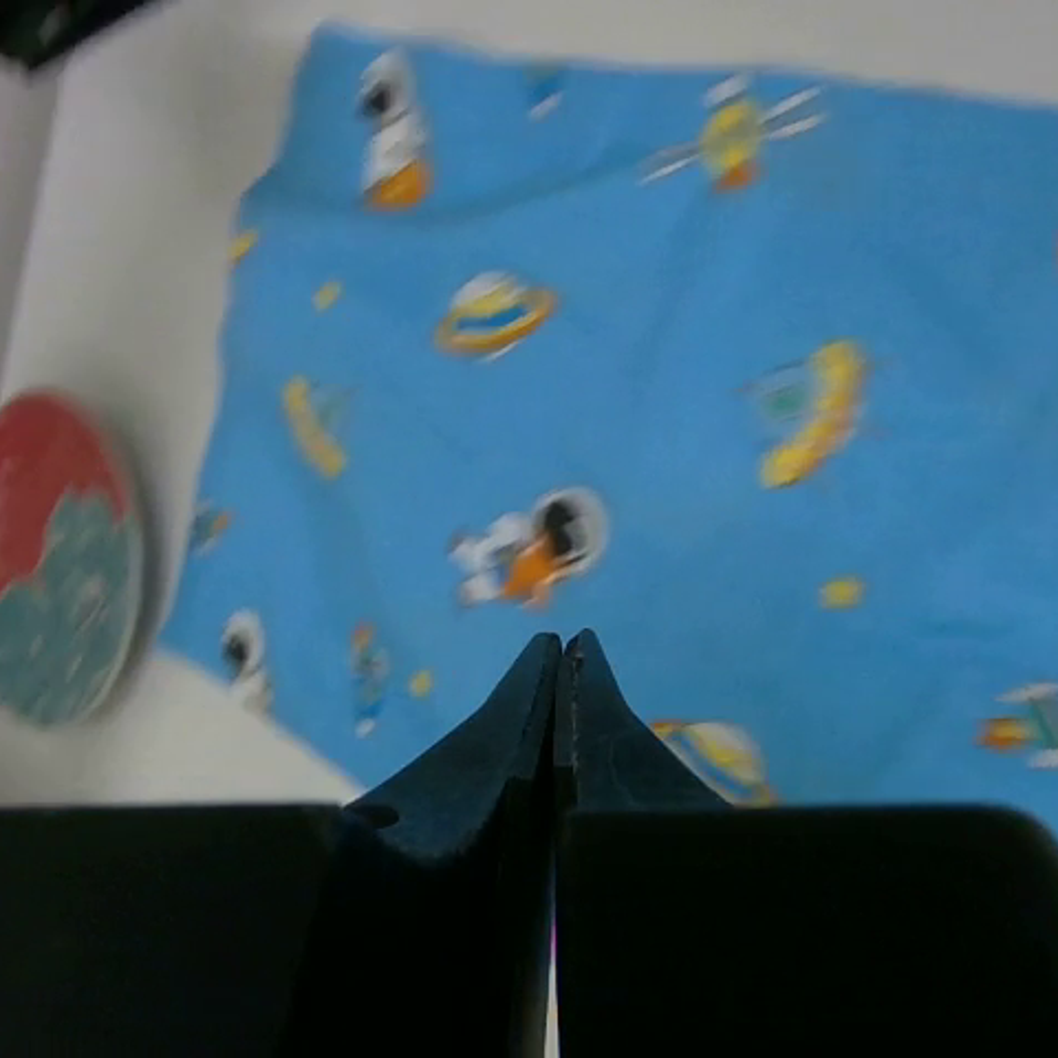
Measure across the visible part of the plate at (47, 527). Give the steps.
Real size ≈ 21.0 cm
Opposite edges: (46, 391), (46, 726)
Size in the image = 726 - 391 = 335 px
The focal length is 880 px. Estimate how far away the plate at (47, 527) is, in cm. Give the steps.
Distance from the camera = focal length * real size / size in the image = 880 * 21.0 / 335 = 55.2 cm
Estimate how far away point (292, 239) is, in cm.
45.1
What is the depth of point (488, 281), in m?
0.386
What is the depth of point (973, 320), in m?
0.292
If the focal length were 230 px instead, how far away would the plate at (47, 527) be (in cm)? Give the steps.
Distance from the camera = focal length * real size / size in the image = 230 * 21.0 / 335 = 14.4 cm
